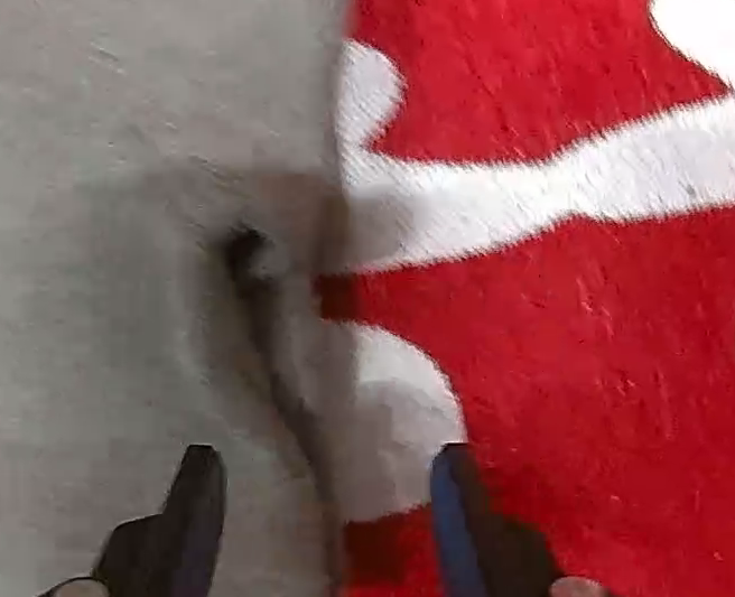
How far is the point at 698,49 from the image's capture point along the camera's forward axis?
15.4 cm

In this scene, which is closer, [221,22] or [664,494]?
[221,22]

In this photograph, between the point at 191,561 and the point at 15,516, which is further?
the point at 15,516

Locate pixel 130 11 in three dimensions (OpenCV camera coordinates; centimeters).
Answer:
(-5.0, -6.1, 13.2)

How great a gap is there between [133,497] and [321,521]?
0.042 meters

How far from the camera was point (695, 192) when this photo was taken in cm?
15.6

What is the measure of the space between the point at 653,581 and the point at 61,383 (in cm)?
15.9

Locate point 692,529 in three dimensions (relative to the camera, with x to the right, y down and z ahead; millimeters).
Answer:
(87, 61, 162)

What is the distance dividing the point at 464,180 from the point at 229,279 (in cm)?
6.4

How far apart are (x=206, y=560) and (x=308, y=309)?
62 mm

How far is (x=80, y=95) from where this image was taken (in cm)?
13.1

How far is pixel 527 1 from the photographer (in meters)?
0.161

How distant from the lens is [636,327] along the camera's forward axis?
160mm

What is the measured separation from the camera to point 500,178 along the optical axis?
0.163m

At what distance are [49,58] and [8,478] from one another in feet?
0.326

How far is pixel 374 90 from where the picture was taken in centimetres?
16.6

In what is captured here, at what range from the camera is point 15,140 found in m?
0.134

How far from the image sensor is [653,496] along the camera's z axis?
0.162 m

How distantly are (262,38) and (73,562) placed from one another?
128 millimetres

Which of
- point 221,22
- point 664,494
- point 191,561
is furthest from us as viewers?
point 664,494

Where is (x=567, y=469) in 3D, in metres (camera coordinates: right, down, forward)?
(0.050, 0.043, 0.164)

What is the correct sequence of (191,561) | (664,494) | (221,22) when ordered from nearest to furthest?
1. (191,561)
2. (221,22)
3. (664,494)

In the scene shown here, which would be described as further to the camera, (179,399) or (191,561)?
(179,399)
